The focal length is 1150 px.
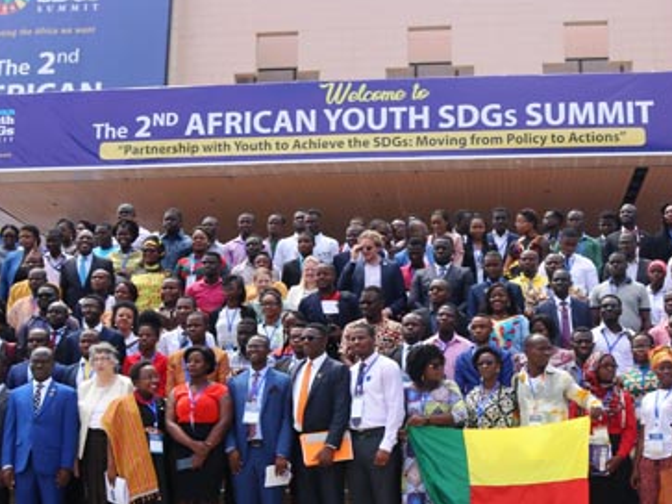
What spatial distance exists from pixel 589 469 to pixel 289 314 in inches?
108

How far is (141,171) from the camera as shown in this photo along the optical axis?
15790 millimetres

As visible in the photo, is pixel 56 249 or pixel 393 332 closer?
pixel 393 332

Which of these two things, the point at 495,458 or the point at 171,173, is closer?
the point at 495,458

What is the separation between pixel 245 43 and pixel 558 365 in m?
16.4

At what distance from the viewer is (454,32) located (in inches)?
933

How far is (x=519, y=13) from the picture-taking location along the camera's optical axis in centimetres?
2382

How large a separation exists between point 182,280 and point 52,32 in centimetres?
1269

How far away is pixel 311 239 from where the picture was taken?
482 inches

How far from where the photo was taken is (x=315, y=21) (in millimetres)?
24161

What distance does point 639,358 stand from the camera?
29.7 ft

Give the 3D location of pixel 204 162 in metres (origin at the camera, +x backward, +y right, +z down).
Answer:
(-15.55, -1.78, -1.22)

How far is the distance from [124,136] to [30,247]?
334cm

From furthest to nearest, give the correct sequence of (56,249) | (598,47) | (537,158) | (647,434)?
(598,47) → (537,158) → (56,249) → (647,434)

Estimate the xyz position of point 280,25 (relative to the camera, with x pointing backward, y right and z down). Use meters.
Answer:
(-24.29, -1.18, -4.81)

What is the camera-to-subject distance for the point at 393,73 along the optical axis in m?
23.7

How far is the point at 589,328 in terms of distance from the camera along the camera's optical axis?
10153 millimetres

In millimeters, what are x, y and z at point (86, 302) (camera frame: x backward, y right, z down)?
(-10506, -2279, 463)

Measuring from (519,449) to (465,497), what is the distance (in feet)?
1.76

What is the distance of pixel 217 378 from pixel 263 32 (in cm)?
1611

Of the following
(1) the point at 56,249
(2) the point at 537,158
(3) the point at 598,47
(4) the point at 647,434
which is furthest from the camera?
(3) the point at 598,47

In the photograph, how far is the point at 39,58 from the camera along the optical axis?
2274 cm

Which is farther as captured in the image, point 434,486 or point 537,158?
point 537,158
